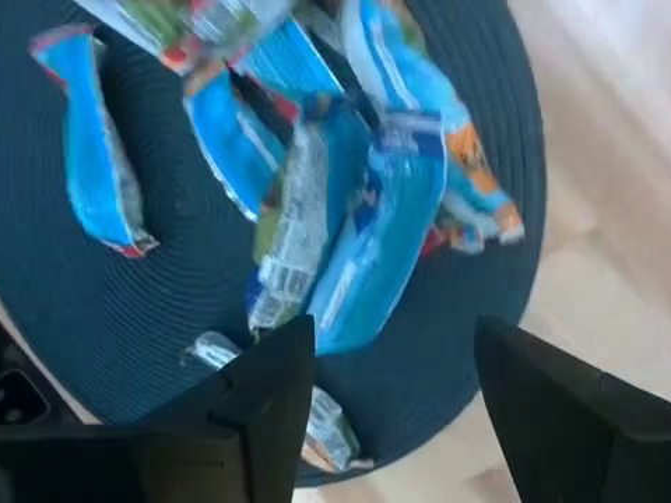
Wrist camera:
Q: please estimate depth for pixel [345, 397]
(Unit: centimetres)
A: Looks like 25.7 cm.
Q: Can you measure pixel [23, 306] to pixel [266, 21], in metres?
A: I get 0.277 m.
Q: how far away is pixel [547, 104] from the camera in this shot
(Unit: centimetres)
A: 18.7 cm, roughly.
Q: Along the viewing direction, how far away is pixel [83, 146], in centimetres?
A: The depth is 24.5 cm.
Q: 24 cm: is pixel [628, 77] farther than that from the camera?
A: No.
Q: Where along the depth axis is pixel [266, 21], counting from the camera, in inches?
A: The depth is 7.8 in.
